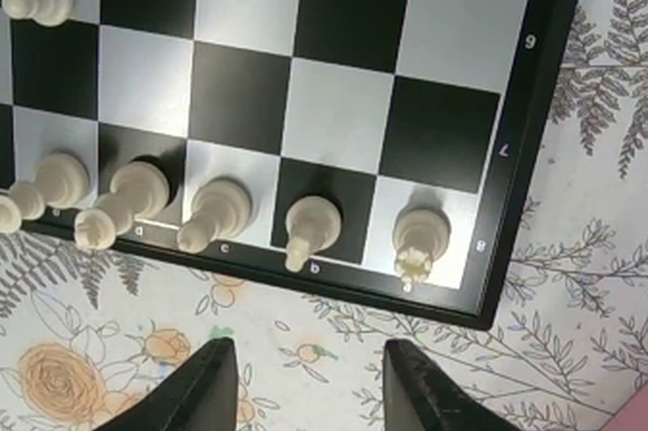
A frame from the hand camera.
would moving the gripper left put more distance between it and the cream-white rook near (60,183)? Reply YES or NO.

NO

Is your hand currently to the left of the board near (368,68)? Reply YES or NO.

YES

With respect to the picture, does the cream-white rook head down or up to reach the board near (368,68)?

up

Assess: does a 170 millimeters forward motion of the gripper take the fingertips past the board near (368,68)? Reply YES or NO.

YES

